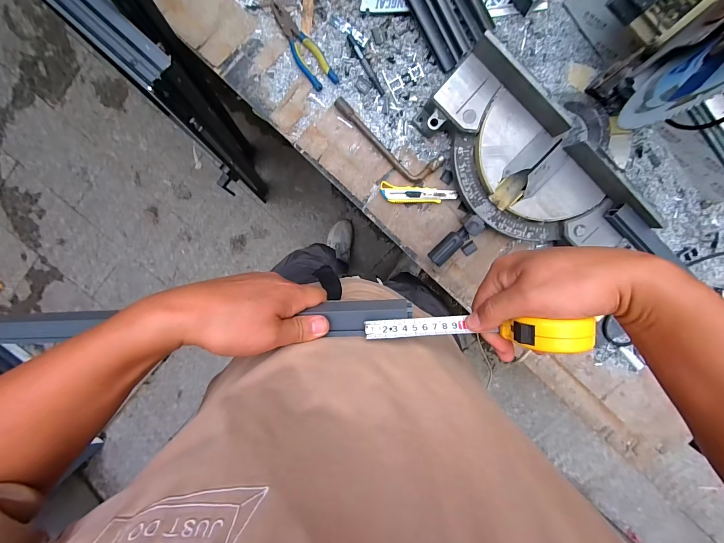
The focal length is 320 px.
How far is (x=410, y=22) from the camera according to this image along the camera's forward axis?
65.5cm

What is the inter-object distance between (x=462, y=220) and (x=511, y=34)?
1.252 feet

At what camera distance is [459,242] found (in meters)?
0.674

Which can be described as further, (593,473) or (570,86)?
(593,473)

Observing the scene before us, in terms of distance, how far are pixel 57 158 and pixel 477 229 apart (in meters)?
1.719

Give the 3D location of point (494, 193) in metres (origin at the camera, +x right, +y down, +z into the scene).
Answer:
(0.270, -0.157, 0.643)

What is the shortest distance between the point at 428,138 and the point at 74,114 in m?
1.539

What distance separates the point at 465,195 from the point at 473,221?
0.059 m

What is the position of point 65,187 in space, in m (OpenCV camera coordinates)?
(-1.285, -0.362, 1.375)

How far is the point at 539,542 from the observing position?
0.194m

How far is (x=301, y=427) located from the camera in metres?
0.231

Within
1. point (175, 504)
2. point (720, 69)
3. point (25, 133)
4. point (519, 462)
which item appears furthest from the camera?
point (25, 133)

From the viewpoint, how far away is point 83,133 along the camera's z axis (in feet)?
4.381

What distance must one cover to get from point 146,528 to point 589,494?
2.205 metres

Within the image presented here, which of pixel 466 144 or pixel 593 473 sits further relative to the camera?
pixel 593 473

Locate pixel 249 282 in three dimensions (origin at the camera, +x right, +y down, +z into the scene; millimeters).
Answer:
(-107, 11, 303)

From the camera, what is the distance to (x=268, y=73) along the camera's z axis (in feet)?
2.216

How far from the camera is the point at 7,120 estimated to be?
133.0 cm

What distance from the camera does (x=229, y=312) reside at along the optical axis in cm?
27.4

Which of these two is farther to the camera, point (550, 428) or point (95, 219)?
point (550, 428)

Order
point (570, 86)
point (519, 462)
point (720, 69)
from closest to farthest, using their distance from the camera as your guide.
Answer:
point (519, 462)
point (720, 69)
point (570, 86)

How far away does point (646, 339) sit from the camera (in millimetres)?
259

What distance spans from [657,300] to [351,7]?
0.746m
